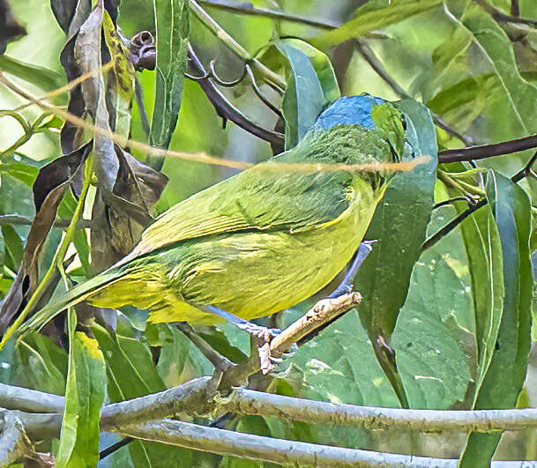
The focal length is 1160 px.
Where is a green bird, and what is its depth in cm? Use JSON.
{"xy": [259, 229], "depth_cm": 28.3}
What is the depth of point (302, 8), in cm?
41.3
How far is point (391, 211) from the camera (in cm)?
30.5
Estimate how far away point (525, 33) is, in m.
0.406
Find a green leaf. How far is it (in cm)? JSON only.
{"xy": [398, 240], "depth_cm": 30.3}
